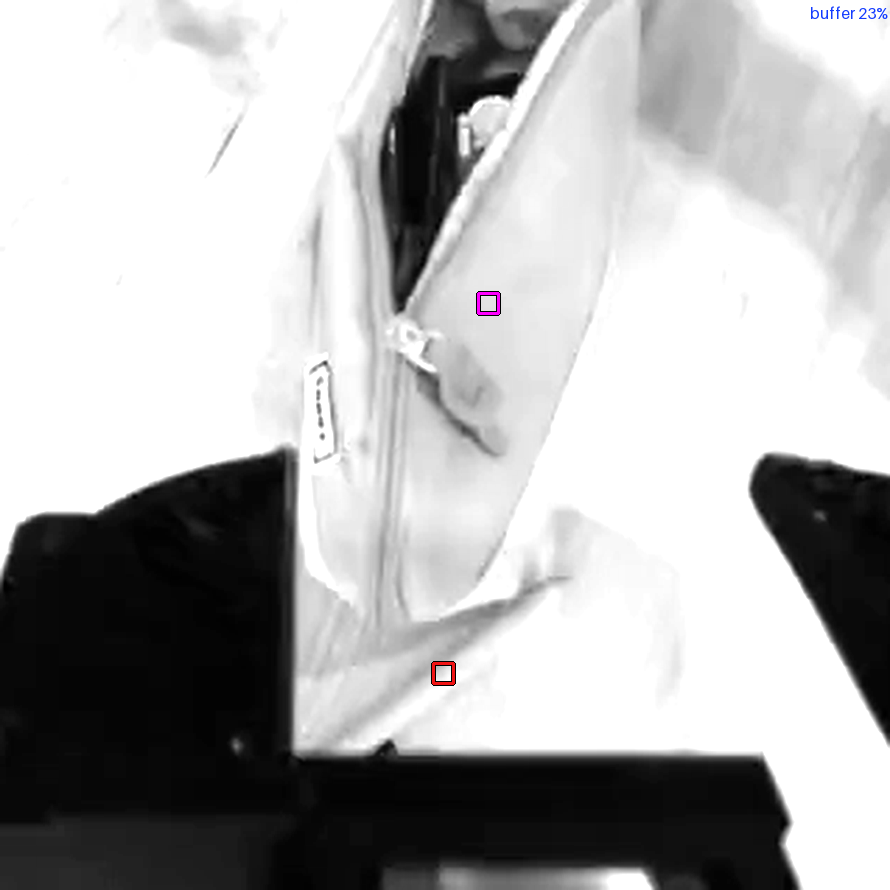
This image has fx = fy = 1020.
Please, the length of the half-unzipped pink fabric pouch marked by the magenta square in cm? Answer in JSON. {"estimate_cm": 22.6}
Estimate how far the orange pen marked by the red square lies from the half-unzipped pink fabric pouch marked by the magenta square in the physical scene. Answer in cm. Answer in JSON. {"estimate_cm": 13.0}
